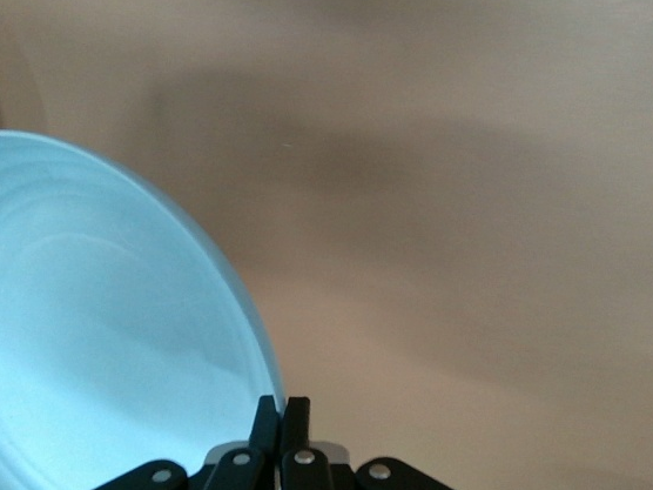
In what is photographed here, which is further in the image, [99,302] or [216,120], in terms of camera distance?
[216,120]

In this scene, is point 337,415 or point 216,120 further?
point 337,415

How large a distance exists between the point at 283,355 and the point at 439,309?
166 mm

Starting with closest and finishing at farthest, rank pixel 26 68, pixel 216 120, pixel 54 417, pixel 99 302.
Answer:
pixel 99 302 → pixel 54 417 → pixel 216 120 → pixel 26 68

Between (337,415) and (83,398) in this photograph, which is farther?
(337,415)

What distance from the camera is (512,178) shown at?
0.973 ft

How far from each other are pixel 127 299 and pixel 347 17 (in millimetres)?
207

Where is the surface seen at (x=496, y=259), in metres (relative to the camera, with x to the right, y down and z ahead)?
(0.122, 0.010, 0.329)

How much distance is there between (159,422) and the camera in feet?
0.65

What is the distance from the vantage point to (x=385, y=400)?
1.437 feet

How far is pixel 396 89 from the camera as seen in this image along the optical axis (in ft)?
0.95

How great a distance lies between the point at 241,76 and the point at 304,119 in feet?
0.17

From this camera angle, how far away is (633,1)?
0.23 meters

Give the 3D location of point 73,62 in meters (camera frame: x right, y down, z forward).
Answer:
(-0.196, -0.141, 0.346)

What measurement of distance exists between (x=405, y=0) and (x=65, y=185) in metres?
0.21

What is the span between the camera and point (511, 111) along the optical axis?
0.28 m

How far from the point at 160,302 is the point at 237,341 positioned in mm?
36

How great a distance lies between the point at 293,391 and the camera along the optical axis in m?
0.47

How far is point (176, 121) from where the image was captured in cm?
34.7

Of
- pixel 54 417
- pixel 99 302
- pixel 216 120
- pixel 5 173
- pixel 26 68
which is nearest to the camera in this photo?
pixel 5 173

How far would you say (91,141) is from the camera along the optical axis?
380mm

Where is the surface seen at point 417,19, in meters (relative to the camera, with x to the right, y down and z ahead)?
(0.053, -0.131, 0.266)

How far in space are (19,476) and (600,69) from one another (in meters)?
0.37
